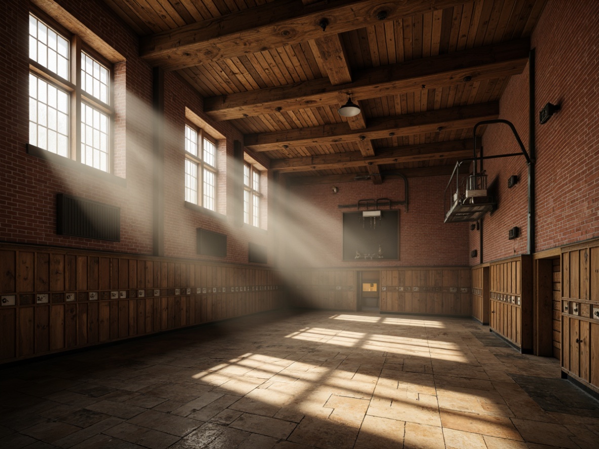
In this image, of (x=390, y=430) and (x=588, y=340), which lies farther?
(x=588, y=340)

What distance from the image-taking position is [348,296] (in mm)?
13486

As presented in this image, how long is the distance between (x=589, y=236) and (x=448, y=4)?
3.77m

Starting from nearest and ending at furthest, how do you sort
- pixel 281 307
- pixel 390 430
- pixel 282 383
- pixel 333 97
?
pixel 390 430 < pixel 282 383 < pixel 333 97 < pixel 281 307

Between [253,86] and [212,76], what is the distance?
3.14 feet

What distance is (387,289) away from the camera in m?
12.8

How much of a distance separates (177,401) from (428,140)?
34.1 feet

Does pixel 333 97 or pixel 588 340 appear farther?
pixel 333 97

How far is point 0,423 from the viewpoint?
117 inches

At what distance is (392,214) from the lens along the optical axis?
13.6m

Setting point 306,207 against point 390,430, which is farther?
point 306,207

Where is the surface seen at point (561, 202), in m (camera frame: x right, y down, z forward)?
(3.67, -0.30, 4.89)

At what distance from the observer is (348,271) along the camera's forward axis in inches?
535

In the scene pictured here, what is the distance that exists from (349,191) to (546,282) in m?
9.03

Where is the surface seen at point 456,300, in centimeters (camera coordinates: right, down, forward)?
(538, 259, 1195)

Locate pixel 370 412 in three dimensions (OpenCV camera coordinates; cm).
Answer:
(66, 176, 327)

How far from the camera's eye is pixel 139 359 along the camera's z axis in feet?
17.1

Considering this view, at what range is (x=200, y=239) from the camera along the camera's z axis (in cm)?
869

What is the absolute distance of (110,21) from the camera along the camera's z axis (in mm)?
6138

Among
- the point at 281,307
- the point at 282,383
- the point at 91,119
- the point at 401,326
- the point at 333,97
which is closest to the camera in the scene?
the point at 282,383

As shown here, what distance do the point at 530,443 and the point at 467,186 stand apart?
18.3 ft

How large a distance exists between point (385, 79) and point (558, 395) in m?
6.02

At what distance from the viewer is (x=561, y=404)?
3.61 meters
